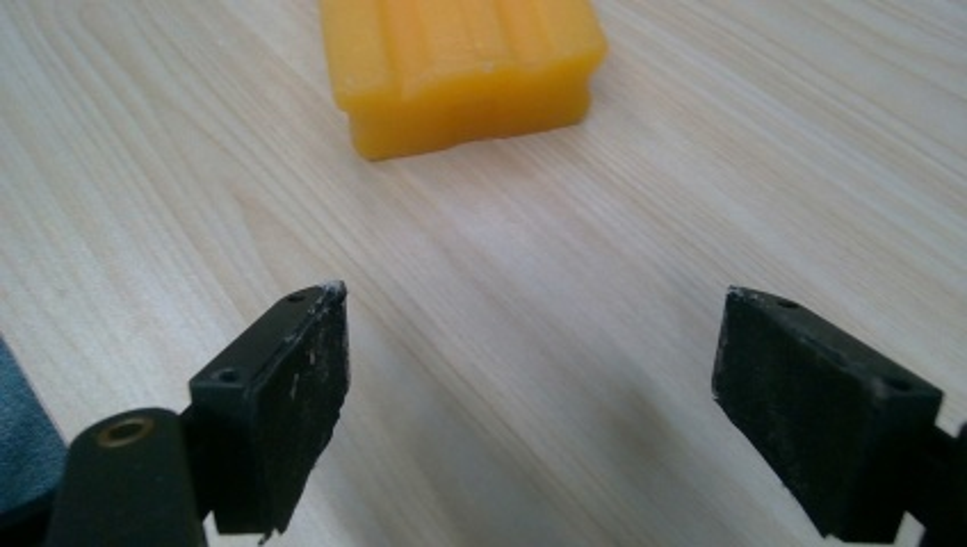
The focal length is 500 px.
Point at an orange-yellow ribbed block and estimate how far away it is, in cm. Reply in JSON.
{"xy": [457, 71], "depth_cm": 12.6}
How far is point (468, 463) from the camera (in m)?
0.119
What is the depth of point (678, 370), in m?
0.127
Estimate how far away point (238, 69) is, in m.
0.163
